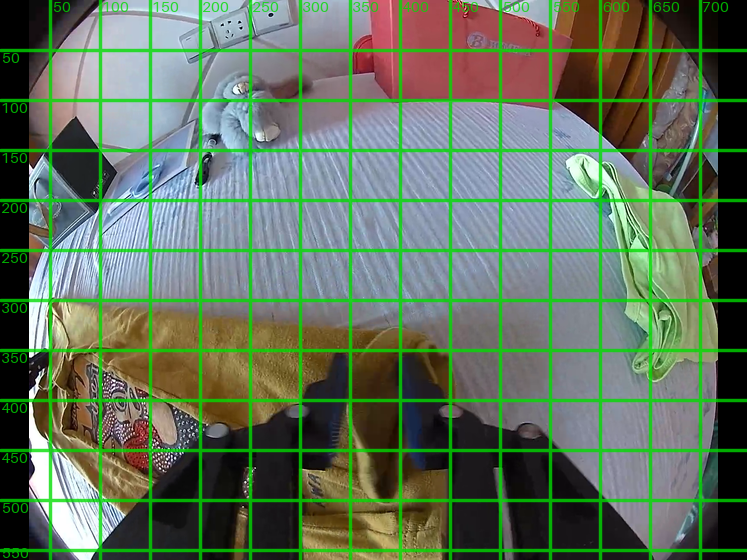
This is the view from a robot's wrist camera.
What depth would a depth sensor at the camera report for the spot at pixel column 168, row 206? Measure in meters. about 0.225m
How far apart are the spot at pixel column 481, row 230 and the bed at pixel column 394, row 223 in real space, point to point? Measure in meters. about 0.067m
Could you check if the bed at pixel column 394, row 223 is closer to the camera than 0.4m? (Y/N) Y
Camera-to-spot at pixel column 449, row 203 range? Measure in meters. about 0.198m
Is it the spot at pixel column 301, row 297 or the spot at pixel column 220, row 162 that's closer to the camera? the spot at pixel column 301, row 297
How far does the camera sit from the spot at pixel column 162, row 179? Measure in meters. about 0.245m
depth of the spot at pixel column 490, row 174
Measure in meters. about 0.212m
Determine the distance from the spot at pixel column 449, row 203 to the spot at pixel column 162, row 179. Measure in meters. about 0.351m
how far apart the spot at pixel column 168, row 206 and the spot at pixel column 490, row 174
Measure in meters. about 0.343m
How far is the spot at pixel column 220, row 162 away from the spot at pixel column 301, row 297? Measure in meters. about 0.212m
